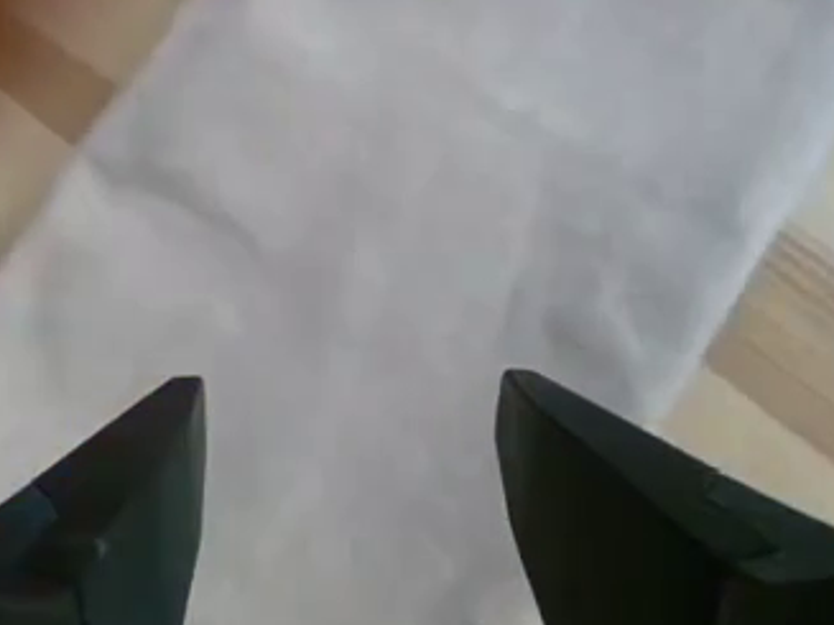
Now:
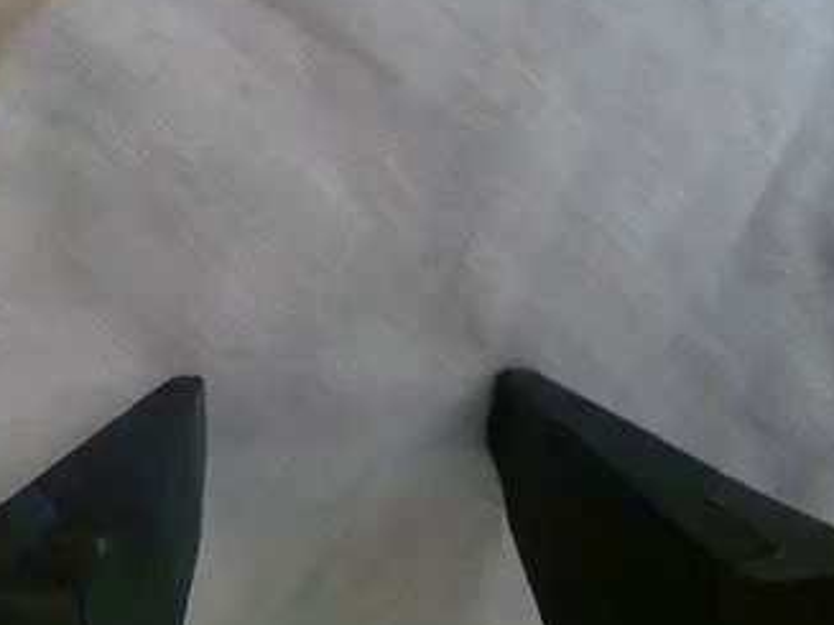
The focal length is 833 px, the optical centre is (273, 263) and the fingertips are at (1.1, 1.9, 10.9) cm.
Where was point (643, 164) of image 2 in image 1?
[430, 287]
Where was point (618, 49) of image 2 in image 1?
[406, 220]
